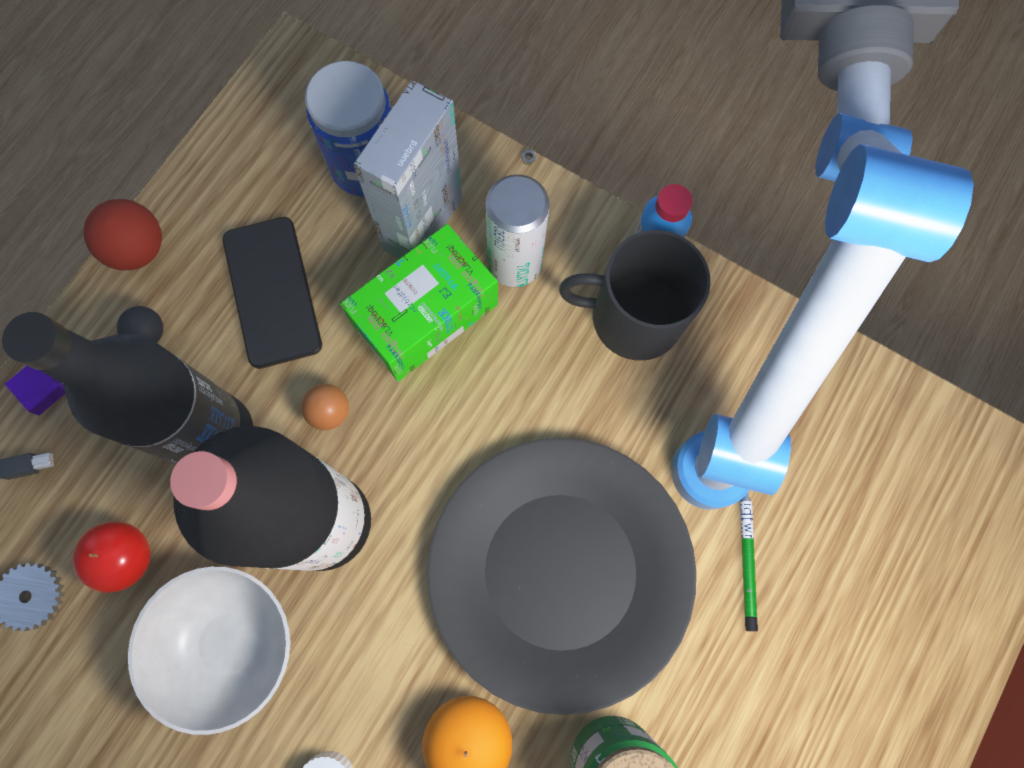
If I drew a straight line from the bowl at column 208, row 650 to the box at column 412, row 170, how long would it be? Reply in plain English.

About 44.6 cm.

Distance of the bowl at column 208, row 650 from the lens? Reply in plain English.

Close to 69.9 cm.

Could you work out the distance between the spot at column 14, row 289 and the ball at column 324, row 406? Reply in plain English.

~106.1 cm

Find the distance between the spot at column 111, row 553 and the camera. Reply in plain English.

Approximately 66.8 cm.

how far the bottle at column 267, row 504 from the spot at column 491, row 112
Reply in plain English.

~124.2 cm

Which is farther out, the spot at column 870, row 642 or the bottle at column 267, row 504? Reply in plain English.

The spot at column 870, row 642 is the more distant one.

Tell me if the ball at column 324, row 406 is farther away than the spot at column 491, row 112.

no

